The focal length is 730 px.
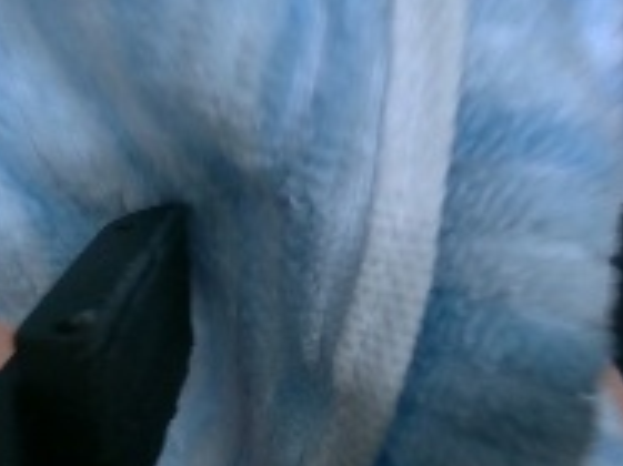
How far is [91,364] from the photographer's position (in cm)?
7.1

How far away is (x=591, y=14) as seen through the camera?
0.165m

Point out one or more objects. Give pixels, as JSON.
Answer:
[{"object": "cloth", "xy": [414, 144]}]

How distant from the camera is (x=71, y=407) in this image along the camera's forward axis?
0.071 m

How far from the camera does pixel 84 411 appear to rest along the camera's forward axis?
0.071 m
